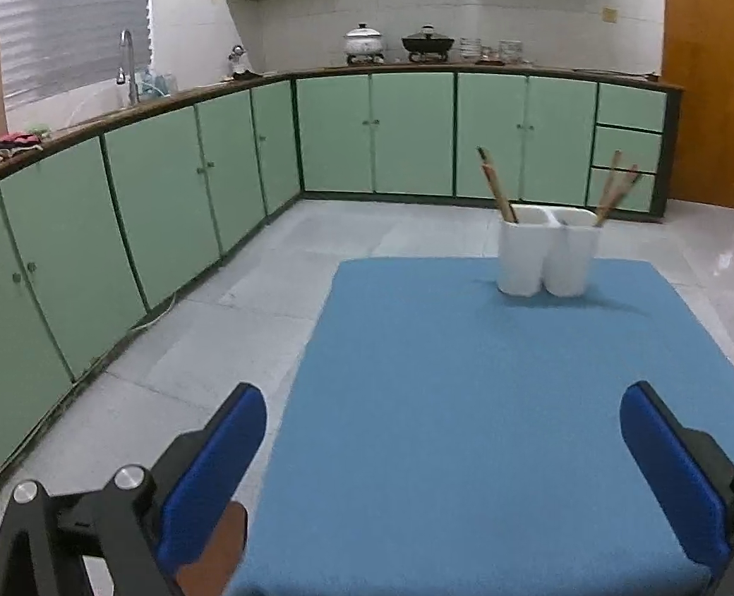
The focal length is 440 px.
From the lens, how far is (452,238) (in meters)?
2.01

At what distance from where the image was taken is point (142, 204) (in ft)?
4.70

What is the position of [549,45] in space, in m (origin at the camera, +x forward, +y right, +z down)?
(2.134, 1.055, -1.539)

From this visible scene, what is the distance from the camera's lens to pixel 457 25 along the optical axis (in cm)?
225.6

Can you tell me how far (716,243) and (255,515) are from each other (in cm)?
246.3

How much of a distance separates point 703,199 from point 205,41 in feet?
11.31

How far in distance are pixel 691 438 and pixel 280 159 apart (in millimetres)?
2450

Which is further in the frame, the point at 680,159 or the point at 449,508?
the point at 680,159

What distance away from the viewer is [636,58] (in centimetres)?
197.5

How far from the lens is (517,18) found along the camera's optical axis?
83.32 inches

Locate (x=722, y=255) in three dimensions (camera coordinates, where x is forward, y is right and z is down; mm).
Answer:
(1645, 1780, -190)

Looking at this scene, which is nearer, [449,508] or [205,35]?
[449,508]

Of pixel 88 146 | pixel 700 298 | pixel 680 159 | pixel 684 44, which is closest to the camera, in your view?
pixel 88 146

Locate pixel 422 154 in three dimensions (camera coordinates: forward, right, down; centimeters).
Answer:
(226.9, 29.0, -78.7)

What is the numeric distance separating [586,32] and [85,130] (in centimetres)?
263.1

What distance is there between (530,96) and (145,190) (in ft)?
5.97

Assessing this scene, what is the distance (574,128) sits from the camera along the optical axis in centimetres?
190.5

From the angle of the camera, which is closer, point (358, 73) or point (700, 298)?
point (700, 298)

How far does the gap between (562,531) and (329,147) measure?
2.40 meters

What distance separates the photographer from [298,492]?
391 millimetres

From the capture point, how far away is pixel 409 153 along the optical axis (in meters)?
2.29

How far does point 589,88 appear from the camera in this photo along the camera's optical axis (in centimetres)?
176.8

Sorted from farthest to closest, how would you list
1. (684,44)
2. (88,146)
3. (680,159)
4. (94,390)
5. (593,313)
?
1. (680,159)
2. (684,44)
3. (94,390)
4. (88,146)
5. (593,313)
